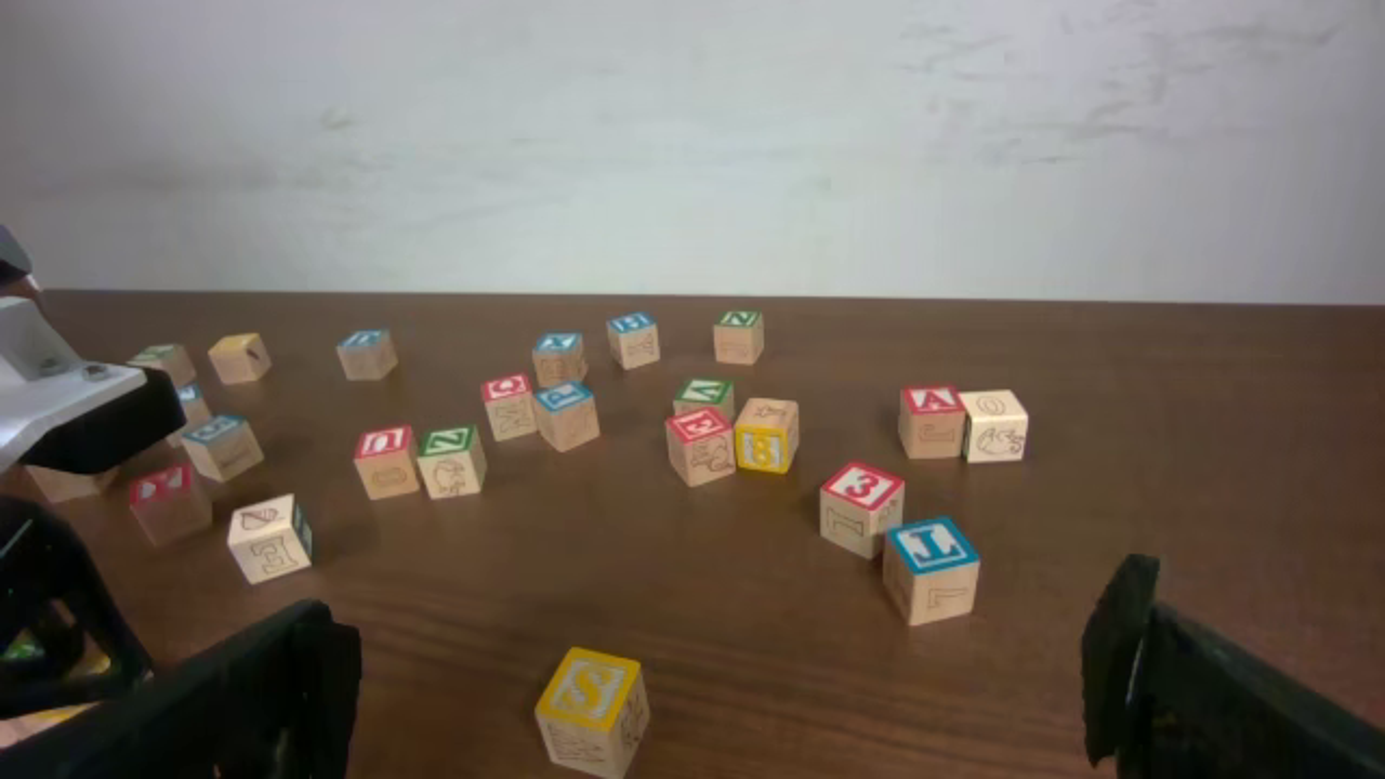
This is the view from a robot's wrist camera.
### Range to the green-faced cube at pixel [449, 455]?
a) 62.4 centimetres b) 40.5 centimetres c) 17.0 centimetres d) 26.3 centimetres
b

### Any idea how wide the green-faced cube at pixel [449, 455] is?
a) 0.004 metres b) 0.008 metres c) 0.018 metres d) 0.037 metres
d

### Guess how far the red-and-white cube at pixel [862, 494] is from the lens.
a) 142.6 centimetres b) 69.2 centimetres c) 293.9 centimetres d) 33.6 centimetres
d

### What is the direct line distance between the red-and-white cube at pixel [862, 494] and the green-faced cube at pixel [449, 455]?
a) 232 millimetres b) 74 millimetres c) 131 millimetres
a

